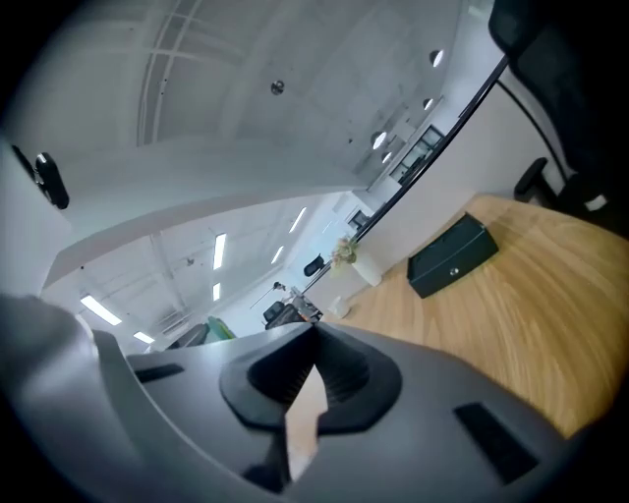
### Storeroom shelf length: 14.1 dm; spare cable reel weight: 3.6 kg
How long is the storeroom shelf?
14.1 dm

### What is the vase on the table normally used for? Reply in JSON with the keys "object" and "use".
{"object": "vase", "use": "holding flowers"}

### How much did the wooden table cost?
The photo doesn't show what the table cost, so I can't tell.

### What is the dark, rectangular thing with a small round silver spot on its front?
A black box

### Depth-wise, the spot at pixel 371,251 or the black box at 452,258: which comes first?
the black box at 452,258

